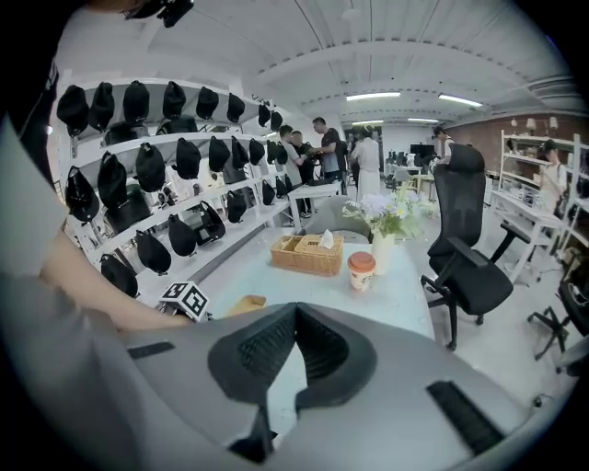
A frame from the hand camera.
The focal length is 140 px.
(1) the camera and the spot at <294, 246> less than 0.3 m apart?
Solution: no
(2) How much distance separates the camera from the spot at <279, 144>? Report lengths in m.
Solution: 1.491 m
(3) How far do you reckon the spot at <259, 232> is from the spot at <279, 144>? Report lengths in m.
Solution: 1.359 m
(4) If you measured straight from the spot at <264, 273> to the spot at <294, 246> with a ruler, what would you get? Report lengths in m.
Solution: 0.188 m
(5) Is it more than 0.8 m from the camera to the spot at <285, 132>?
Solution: yes
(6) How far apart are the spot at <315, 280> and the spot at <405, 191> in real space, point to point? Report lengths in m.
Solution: 0.413 m
